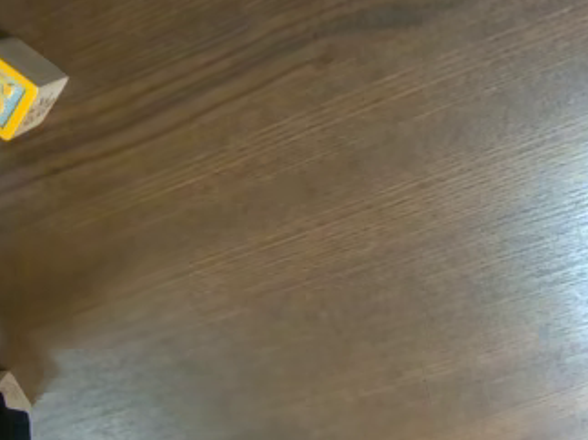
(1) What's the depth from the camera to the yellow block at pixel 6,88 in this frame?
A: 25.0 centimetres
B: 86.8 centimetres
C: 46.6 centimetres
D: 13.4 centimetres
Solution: A
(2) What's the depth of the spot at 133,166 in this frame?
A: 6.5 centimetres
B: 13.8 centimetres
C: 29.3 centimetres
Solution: C
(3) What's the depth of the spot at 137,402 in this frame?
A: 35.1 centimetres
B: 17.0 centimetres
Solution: A
